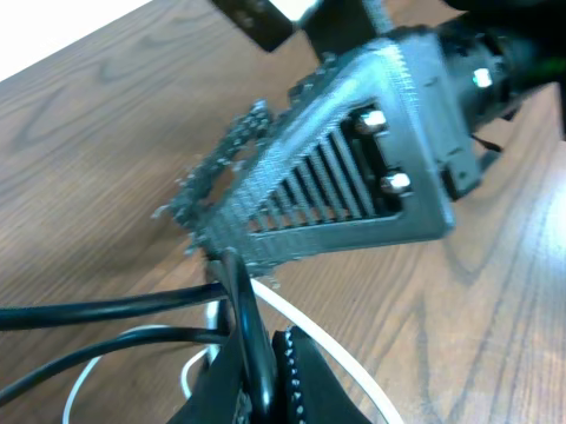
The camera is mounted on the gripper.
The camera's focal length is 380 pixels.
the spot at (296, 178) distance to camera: 120 mm
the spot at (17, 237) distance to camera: 331 mm
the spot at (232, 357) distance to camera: 75 mm
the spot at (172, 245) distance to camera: 346 mm
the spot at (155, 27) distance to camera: 555 mm
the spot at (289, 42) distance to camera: 573 mm
